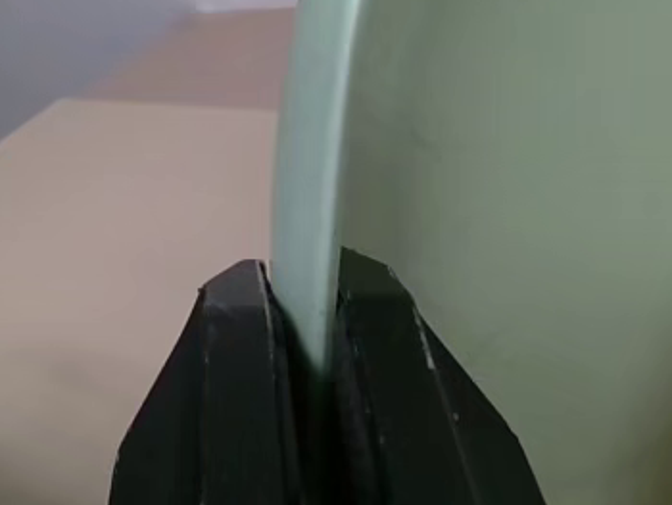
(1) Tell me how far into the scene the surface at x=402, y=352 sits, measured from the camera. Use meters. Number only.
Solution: 0.071
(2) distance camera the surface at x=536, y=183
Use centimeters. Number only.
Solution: 12.9
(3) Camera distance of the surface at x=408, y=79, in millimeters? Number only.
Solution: 106
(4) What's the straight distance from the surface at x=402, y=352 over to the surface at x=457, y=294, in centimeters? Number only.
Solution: 4.9
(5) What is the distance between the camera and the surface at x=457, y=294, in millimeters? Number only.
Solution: 119
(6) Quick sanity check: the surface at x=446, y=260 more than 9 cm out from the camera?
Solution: Yes.
